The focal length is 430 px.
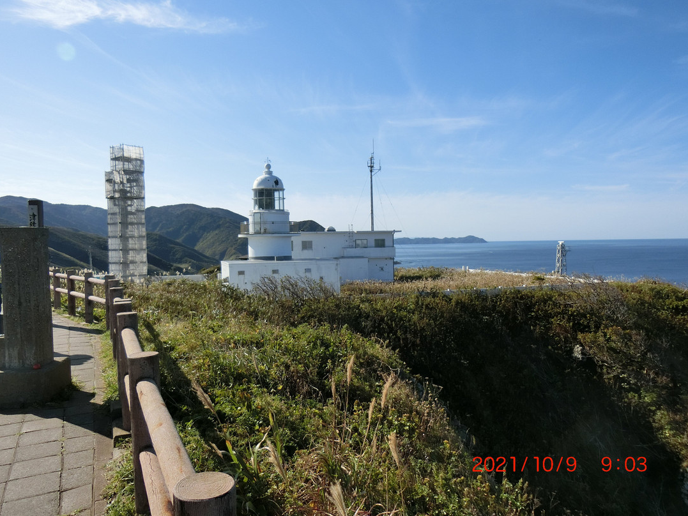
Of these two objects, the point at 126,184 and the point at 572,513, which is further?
the point at 126,184

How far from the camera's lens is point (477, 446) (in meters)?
6.80

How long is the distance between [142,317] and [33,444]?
11.0 feet

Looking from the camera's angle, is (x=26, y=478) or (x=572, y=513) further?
(x=572, y=513)

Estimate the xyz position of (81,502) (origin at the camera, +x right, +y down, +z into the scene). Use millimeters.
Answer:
(-1633, 1520, 2659)

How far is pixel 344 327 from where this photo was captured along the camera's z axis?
7.11 meters

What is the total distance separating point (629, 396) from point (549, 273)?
539 inches

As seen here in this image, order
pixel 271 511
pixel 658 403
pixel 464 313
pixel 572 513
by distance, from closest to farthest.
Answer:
pixel 271 511 < pixel 572 513 < pixel 658 403 < pixel 464 313

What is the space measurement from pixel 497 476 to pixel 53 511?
6434mm

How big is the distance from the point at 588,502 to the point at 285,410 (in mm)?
5702

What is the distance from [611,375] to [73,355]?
10.7 m

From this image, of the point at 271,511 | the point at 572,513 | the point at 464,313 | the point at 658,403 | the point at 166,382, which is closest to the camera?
the point at 271,511

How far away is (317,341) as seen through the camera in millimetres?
5691

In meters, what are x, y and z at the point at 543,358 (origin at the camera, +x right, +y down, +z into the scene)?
(5.11, 2.58, 10.93)

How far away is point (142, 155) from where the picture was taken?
47329 mm

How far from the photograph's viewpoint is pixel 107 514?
8.27ft

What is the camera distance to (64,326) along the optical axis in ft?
25.3

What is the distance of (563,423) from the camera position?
8988 mm

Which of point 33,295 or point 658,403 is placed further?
point 658,403

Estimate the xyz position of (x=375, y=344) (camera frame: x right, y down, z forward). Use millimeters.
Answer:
(536, 1457, 7187)

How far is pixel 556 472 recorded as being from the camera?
7380 millimetres

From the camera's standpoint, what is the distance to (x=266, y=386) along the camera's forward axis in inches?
173

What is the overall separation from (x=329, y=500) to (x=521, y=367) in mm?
8948
